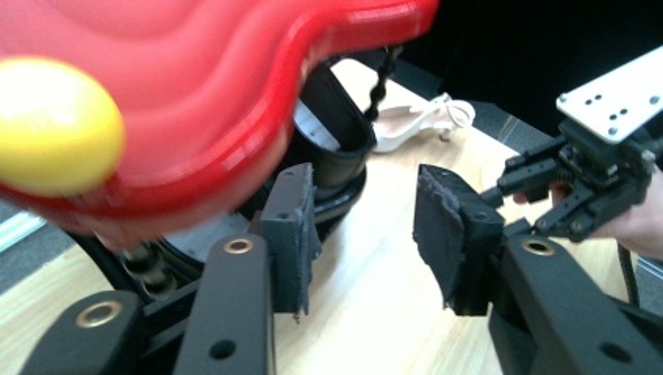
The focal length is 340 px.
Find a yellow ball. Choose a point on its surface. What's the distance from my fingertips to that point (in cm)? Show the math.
Where the fingertips would meet: at (361, 193), depth ~ 11.2 cm
Yellow ball: at (61, 117), depth ~ 7.6 cm
Forward = object depth - fingertip depth = 7.6 - 11.2 = -3.6 cm
Right of the fingertips ~ -7.1 cm
Down from the fingertips ~ -1.8 cm
Total distance = sqrt(forward**2 + right**2 + down**2) = sqrt((-3.6)**2 + (-7.1)**2 + (-1.8)**2) = 8.2 cm
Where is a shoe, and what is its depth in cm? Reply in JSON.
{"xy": [444, 113], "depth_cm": 53.5}
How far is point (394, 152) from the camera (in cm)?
57.0
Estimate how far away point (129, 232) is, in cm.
11.0
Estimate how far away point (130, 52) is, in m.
0.13
